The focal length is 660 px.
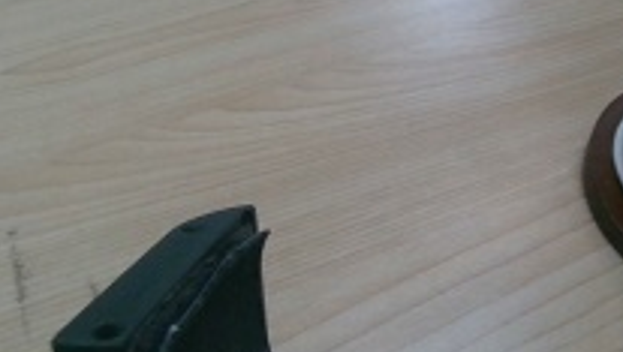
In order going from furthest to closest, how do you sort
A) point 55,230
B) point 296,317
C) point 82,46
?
point 82,46, point 55,230, point 296,317

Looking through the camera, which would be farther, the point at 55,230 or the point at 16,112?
the point at 16,112

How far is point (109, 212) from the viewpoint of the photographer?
0.248 m

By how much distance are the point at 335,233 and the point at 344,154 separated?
0.036m

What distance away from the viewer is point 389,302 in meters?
0.216

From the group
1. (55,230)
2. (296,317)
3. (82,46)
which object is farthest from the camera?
(82,46)

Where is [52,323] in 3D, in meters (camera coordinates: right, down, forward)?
(-0.079, 0.047, 0.222)

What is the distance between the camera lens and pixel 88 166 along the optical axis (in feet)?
0.855

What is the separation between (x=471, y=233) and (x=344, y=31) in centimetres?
11.9

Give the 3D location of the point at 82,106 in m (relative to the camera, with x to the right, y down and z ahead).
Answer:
(-0.088, -0.027, 0.280)

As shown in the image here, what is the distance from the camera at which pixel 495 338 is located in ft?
0.669

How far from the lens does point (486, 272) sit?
0.720ft

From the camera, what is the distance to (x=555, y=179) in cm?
24.2

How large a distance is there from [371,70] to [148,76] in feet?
0.301

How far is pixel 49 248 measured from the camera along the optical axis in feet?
0.787

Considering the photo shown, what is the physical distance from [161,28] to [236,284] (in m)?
0.237

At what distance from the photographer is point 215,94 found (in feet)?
0.920

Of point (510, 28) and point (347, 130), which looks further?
point (510, 28)

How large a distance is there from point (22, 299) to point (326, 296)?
0.316ft

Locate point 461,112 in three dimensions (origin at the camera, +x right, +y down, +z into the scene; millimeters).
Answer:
(63, -26, 266)

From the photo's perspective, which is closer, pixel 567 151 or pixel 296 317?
pixel 296 317

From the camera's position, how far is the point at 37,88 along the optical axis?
0.288m

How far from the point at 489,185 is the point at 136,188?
12.9 cm
